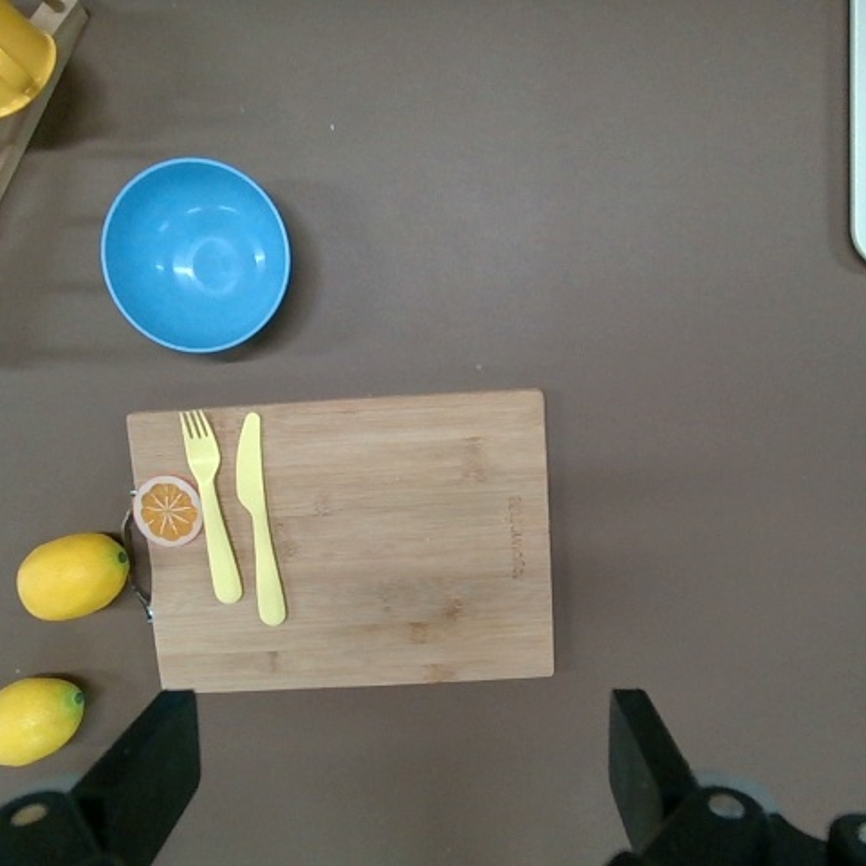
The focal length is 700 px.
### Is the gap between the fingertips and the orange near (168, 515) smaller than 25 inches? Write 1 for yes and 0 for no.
1

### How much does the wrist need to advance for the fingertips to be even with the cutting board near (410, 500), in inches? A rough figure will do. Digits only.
16

